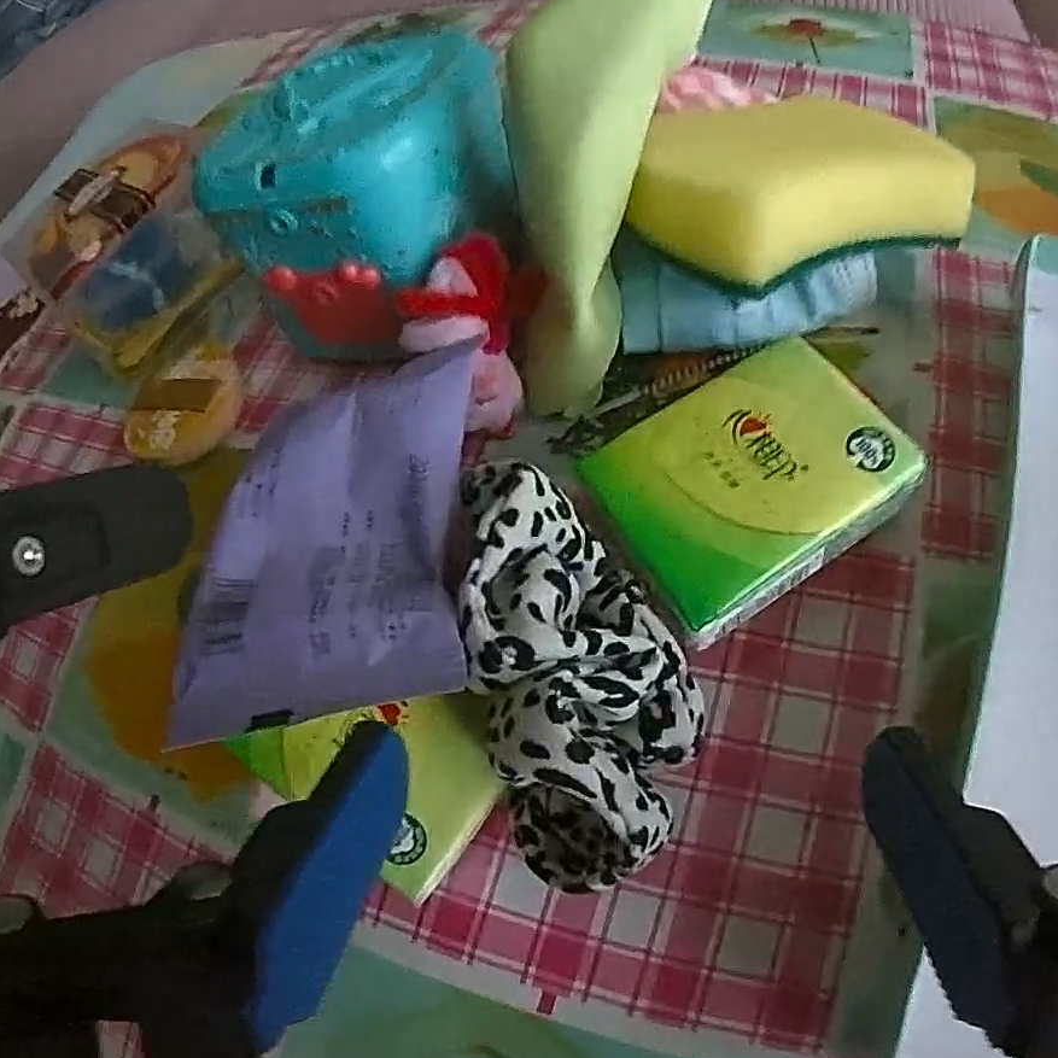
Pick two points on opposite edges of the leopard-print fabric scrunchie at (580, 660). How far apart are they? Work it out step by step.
Actual size ≈ 7.9 cm
Edges: (514, 462), (638, 869)
Size in pixels = √((638 − 514)² + (869 − 462)²) = 425 px
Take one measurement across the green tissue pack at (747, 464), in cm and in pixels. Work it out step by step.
Actual size ≈ 4.8 cm
Edges: (696, 389), (818, 569)
Size in pixels = √((818 − 696)² + (569 − 389)²) = 217 px
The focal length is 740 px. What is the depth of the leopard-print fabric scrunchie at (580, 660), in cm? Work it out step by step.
Distance from the camera = focal length × actual size ÷ size in pixels = 740 × 7.9 ÷ 425 = 13.8 cm
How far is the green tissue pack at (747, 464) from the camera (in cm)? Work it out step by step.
Distance from the camera = focal length × actual size ÷ size in pixels = 740 × 4.8 ÷ 217 = 16.4 cm
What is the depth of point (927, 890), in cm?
8.4
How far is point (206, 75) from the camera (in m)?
0.40
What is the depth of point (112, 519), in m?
0.10
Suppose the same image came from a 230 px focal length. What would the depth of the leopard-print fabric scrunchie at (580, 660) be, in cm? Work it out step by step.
Distance from the camera = focal length × actual size ÷ size in pixels = 230 × 7.9 ÷ 425 = 4.3 cm
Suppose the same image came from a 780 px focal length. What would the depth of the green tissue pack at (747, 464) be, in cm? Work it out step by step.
Distance from the camera = focal length × actual size ÷ size in pixels = 780 × 4.8 ÷ 217 = 17.3 cm
